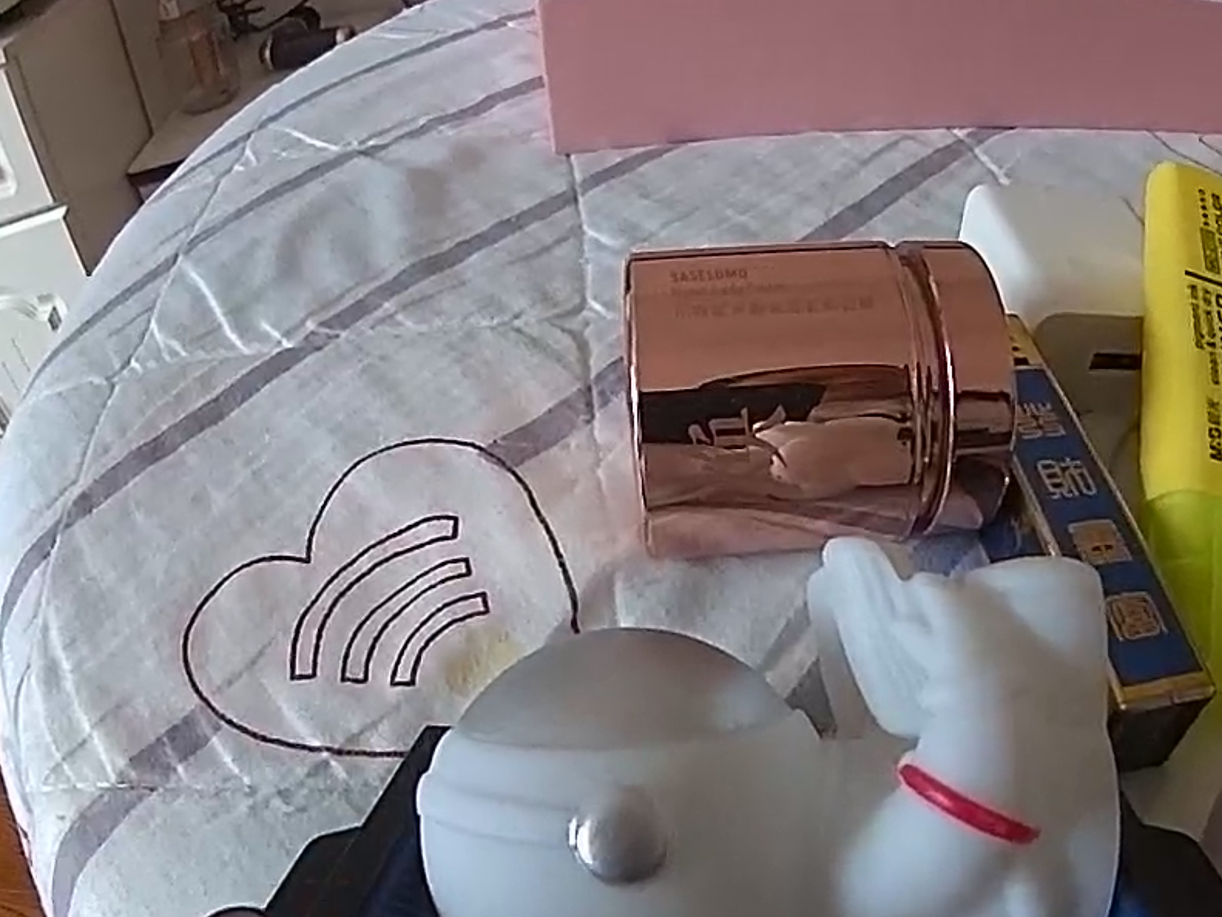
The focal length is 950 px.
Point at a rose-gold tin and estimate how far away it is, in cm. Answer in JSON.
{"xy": [812, 392], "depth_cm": 12.4}
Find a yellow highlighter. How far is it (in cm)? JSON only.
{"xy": [1215, 456], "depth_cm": 13.2}
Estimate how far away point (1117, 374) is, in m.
0.167
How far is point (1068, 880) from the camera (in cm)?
8.1
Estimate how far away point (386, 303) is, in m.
0.192
